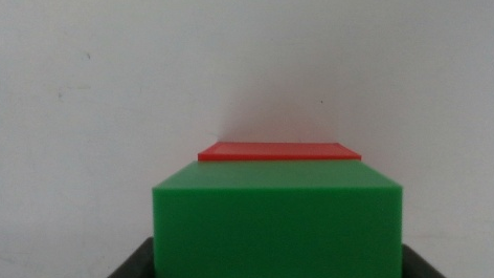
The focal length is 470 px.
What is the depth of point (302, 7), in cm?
18.2
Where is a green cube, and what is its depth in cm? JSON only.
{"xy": [279, 230], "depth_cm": 9.8}
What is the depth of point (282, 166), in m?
0.14
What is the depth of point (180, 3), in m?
0.18
